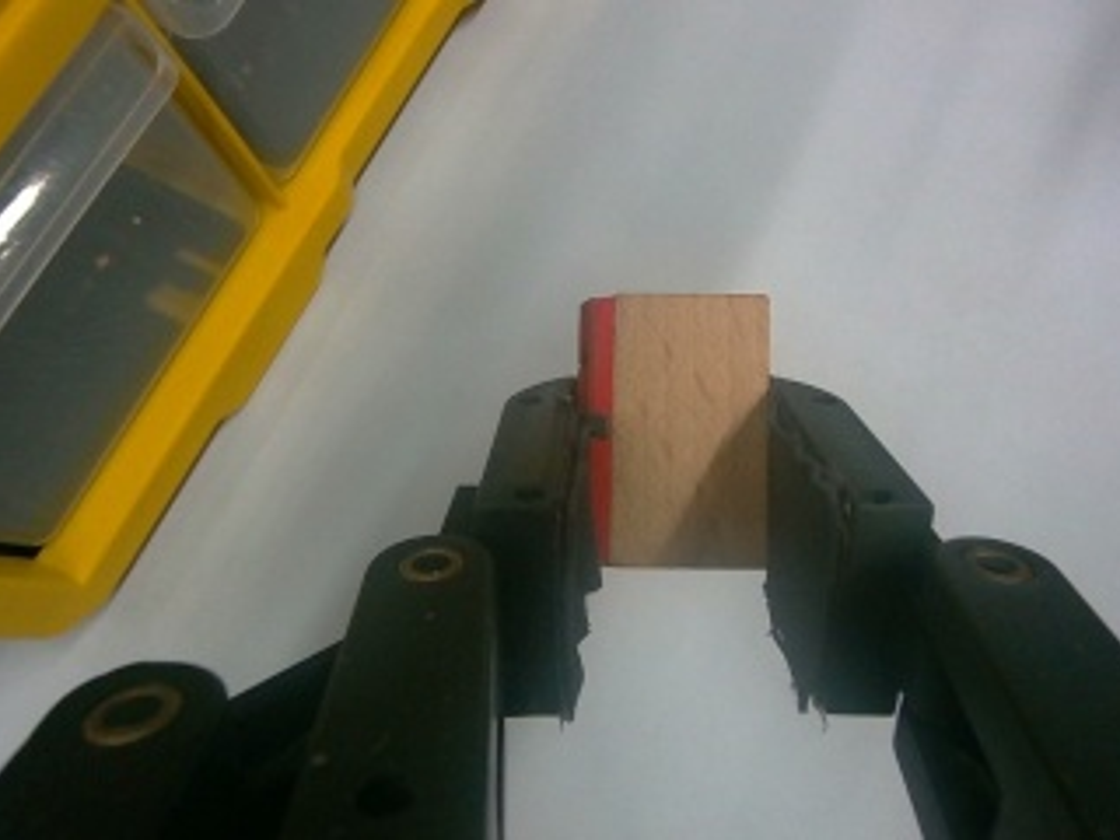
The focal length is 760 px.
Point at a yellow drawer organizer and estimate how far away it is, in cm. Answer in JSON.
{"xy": [117, 148], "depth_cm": 15.7}
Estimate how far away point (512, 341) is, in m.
0.245
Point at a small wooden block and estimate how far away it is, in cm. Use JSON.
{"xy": [687, 428], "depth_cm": 8.8}
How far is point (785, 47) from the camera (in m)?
0.275
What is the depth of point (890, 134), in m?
0.265
